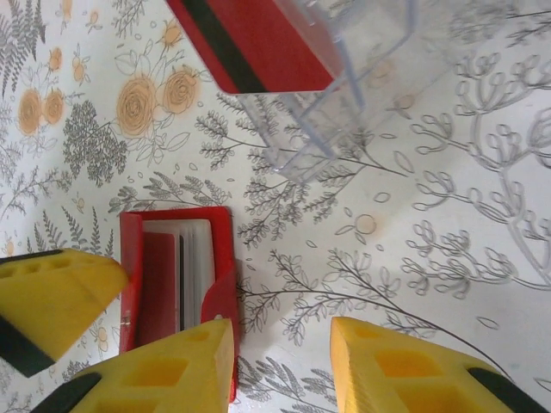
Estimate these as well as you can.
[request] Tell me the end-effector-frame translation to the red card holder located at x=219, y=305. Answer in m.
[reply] left: 0.029 m, down: 0.040 m, forward: 0.058 m
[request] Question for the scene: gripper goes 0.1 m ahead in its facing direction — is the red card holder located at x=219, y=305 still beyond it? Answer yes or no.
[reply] no
